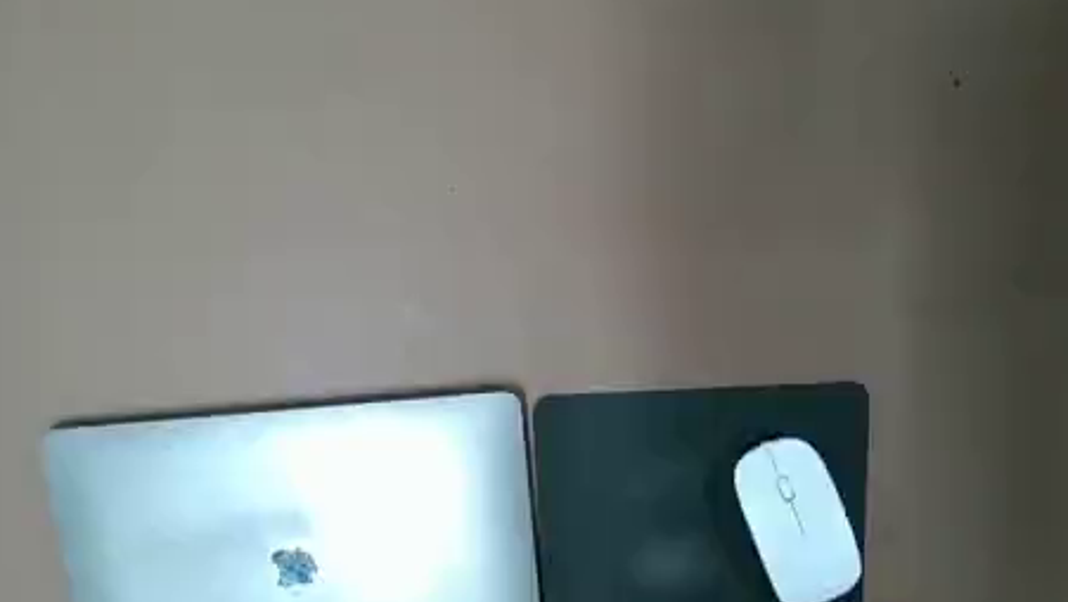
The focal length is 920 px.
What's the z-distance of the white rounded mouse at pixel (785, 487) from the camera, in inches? 22.0 in
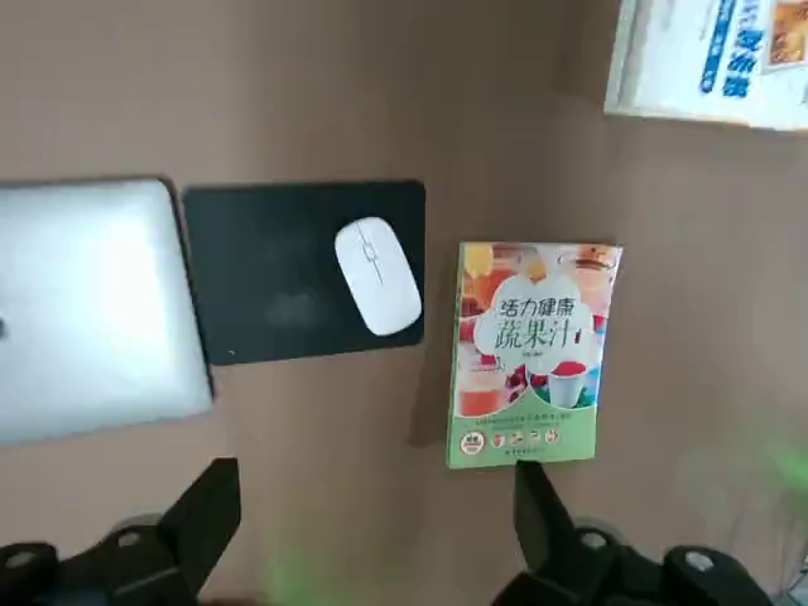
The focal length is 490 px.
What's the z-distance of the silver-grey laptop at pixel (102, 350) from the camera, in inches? 16.2 in
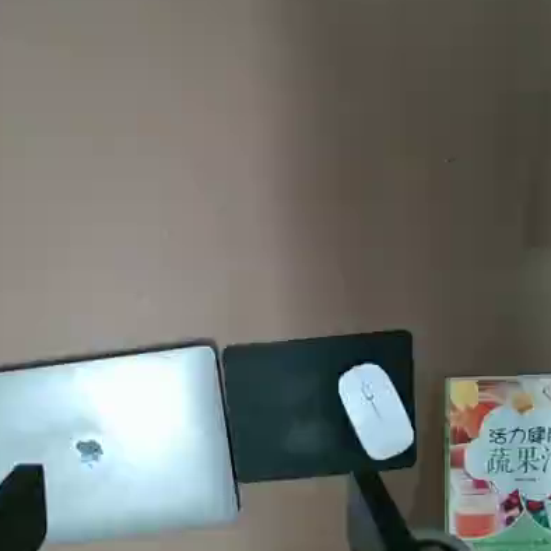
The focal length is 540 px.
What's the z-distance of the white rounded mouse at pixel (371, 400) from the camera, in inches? 22.9 in
